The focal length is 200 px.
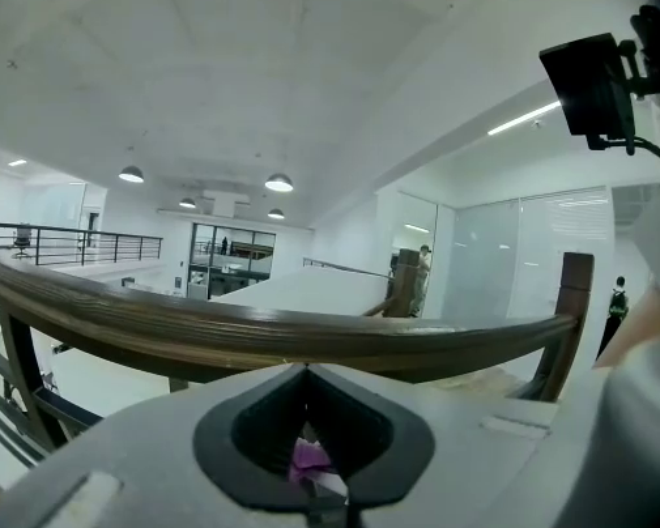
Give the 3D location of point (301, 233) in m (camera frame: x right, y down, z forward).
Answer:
(-1.067, -1.166, 7.316)

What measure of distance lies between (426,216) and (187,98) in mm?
4604

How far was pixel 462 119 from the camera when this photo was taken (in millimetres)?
1102

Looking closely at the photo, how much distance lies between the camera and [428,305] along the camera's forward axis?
327.8 centimetres

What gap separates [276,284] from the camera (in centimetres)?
163.0

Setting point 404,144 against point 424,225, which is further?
point 424,225

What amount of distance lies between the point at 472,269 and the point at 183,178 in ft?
26.253

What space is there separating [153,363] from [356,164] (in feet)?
11.109

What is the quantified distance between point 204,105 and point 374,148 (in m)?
3.023

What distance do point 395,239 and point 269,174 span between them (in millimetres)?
4050

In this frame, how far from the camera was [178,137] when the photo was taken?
10.524ft

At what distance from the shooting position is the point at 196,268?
6.585 meters

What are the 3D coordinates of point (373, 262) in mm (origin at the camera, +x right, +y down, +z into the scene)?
(632, -30, 2895)

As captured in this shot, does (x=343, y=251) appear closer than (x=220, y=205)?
Yes

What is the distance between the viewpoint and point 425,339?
0.200 meters

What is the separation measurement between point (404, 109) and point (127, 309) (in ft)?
8.482

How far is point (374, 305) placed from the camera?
1870mm

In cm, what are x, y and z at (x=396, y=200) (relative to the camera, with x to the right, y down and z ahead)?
(103.5, -96.9, 295.0)

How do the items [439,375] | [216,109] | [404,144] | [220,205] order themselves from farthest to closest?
[220,205] > [216,109] > [404,144] > [439,375]

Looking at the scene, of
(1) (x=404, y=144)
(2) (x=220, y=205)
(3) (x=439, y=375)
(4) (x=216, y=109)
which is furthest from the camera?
(2) (x=220, y=205)

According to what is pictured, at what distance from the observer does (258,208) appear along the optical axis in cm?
644.1

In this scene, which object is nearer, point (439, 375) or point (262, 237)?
point (439, 375)

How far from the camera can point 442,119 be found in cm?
128.6
